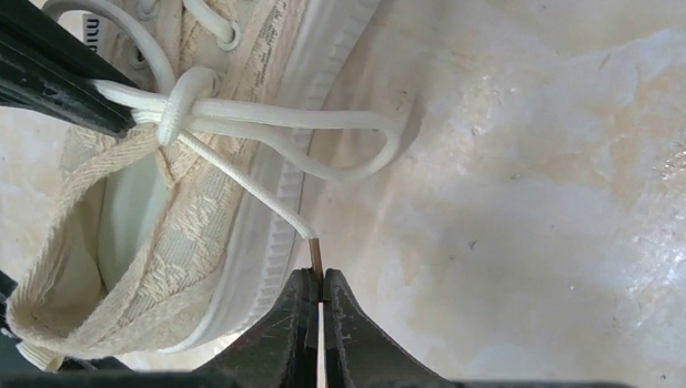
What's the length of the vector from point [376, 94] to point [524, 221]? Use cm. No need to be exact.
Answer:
7 cm.
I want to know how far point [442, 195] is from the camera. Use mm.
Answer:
176 mm.
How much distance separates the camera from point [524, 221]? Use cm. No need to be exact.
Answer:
17 cm.
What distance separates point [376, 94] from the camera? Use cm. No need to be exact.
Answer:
18 cm.
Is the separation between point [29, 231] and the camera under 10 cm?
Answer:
No.
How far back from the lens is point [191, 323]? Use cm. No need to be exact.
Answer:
17 cm.
